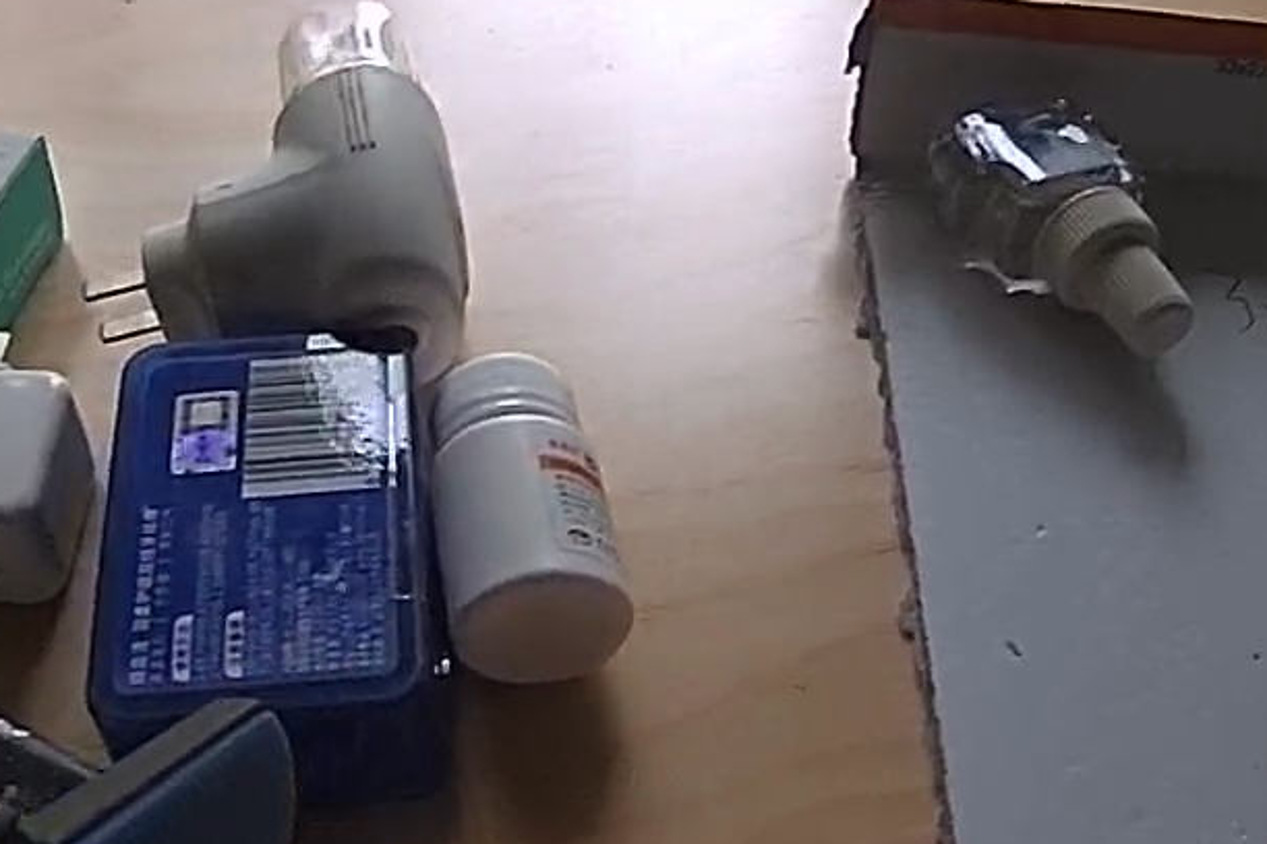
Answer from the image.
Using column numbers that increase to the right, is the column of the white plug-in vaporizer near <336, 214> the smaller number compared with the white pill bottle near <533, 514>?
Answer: Yes
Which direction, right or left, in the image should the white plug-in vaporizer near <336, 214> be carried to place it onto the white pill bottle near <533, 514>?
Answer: Right
